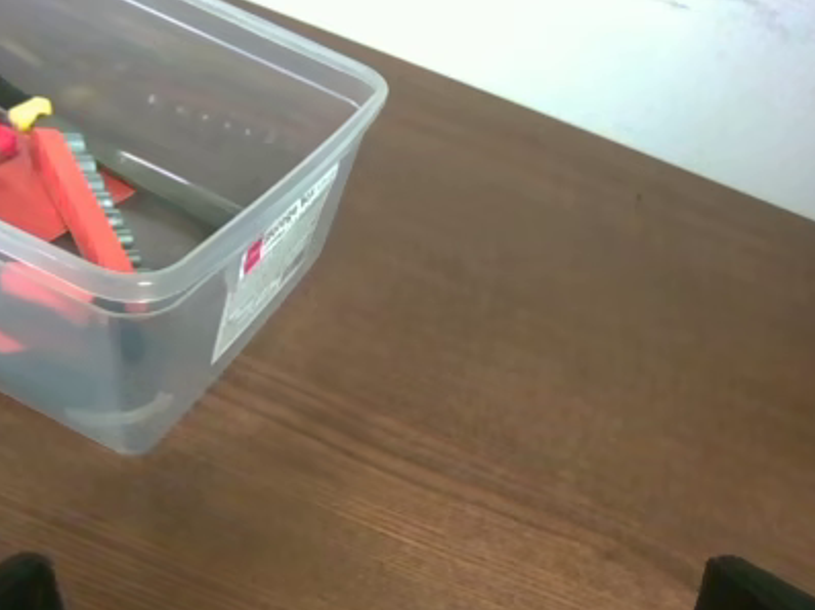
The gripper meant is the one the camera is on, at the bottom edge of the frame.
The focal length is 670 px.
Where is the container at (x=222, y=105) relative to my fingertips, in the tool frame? 8.0 cm left, 4.3 cm up, 28.3 cm forward
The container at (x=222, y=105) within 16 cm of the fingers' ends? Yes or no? No
